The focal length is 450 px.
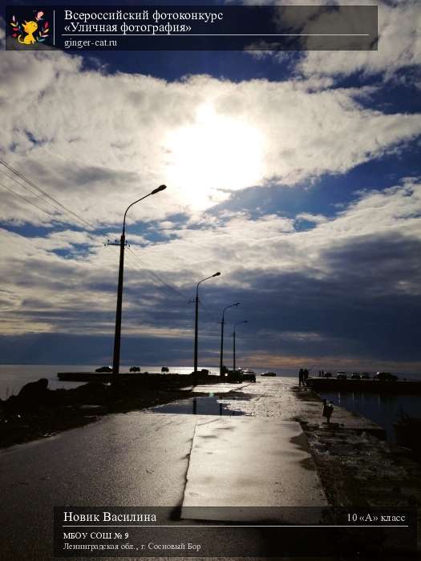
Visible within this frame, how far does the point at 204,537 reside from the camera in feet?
17.0

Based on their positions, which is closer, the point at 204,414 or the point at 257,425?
the point at 257,425

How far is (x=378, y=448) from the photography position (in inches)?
476

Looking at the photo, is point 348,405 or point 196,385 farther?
point 348,405

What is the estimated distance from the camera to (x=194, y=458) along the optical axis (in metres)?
9.12

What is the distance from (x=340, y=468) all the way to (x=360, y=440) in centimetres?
462

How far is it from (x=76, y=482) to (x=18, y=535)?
227cm

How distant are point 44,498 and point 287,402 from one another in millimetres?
21608

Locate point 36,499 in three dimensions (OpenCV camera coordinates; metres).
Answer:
(-2.47, 3.12, 6.46)

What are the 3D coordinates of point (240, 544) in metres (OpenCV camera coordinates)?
(0.33, 2.91, 5.01)

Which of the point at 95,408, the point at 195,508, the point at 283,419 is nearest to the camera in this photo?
the point at 195,508

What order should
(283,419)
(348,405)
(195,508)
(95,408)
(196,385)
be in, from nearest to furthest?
(195,508) → (283,419) → (95,408) → (196,385) → (348,405)

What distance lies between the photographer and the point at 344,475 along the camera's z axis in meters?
8.42

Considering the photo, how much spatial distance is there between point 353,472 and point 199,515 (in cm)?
429

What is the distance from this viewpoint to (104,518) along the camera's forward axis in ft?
19.1

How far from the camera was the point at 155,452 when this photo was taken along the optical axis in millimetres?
10055

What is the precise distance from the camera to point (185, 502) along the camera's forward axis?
635cm

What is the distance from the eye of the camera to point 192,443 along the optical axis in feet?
36.3

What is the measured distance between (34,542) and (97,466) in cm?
354

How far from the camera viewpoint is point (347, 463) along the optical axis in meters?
9.68

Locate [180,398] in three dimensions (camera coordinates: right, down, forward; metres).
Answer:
(-1.76, 7.03, 27.05)

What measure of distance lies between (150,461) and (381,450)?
6347mm

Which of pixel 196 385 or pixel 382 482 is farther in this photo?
pixel 196 385
